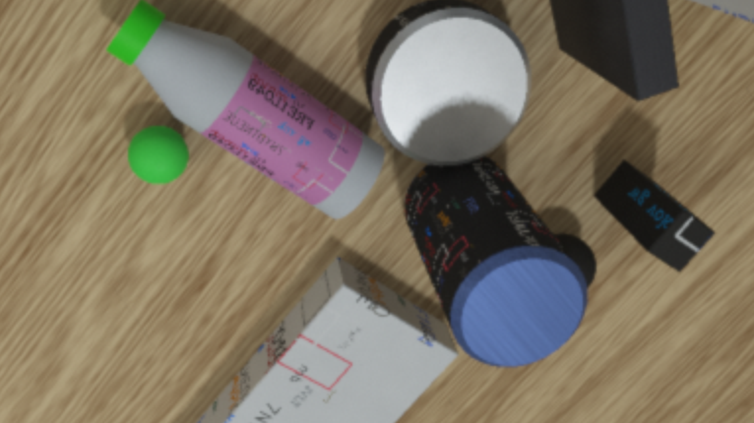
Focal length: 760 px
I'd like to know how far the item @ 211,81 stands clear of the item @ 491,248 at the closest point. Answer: approximately 3 cm
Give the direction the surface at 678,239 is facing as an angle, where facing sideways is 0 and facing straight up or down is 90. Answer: approximately 90°
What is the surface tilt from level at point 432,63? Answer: approximately 0°
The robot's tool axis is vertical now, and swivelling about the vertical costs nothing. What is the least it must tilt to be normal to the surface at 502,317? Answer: approximately 0°
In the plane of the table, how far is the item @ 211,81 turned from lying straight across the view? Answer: approximately 39°
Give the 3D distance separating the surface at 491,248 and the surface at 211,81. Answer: approximately 15 cm
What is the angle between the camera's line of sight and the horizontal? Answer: approximately 62°
